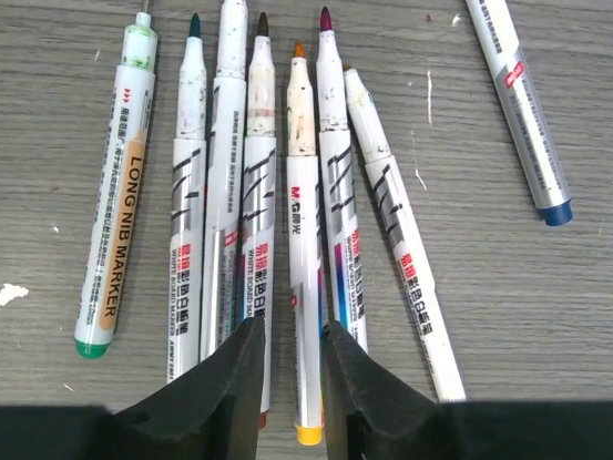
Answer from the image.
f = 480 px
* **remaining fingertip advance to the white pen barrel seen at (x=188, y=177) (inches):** 1.4
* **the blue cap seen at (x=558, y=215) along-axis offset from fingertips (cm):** 3.5
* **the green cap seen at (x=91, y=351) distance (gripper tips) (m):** 0.065
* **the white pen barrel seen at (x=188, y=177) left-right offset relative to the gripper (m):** left by 0.031
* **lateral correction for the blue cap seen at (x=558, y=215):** right
